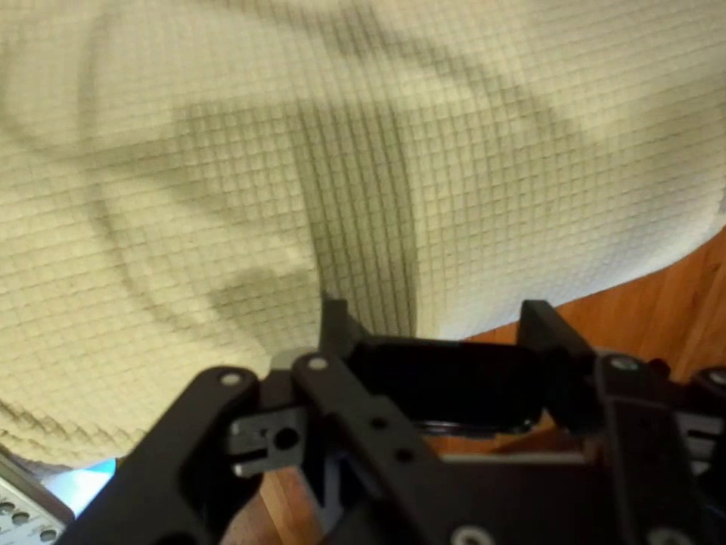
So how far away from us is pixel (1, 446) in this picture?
23.8 centimeters
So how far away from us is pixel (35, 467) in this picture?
26.6 centimeters
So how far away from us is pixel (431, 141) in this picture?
26.1 centimeters
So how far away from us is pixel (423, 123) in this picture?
26.0 centimeters
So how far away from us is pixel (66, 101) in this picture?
23.6 centimeters
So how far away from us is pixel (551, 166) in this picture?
27.8 centimeters
